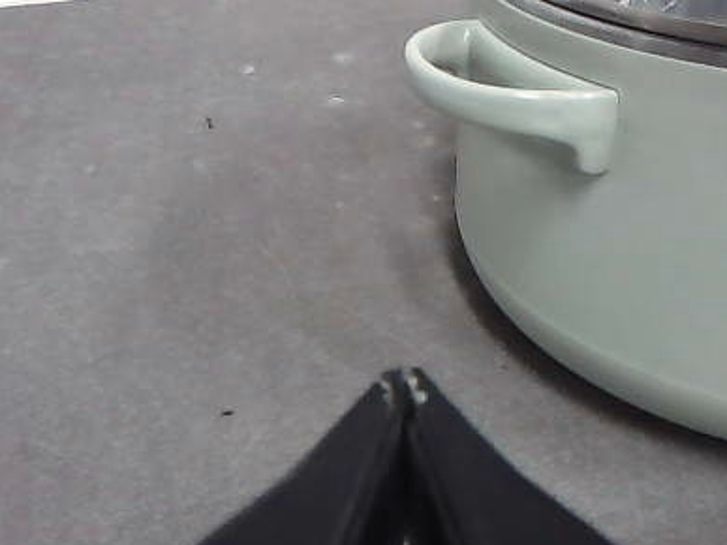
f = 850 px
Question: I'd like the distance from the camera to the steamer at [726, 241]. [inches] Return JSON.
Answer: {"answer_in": 8.5}

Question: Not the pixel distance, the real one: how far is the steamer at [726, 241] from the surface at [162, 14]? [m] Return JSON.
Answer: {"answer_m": 0.574}

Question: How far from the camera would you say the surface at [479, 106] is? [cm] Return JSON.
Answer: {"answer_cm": 22.3}

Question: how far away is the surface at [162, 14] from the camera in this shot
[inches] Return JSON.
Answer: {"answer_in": 27.1}

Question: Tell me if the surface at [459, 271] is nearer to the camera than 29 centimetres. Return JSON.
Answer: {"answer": false}

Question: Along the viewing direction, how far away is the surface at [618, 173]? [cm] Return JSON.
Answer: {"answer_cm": 22.7}

